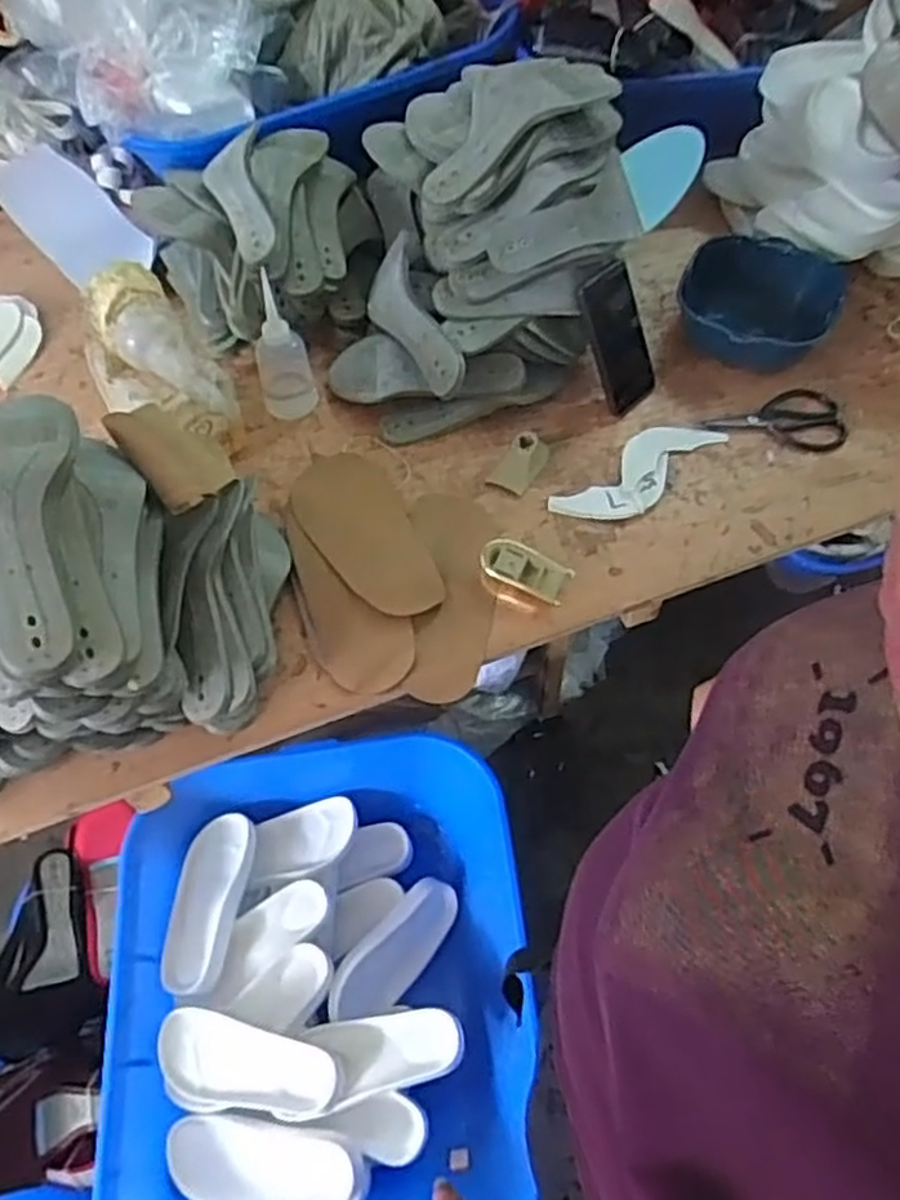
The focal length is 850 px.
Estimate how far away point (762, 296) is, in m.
1.031
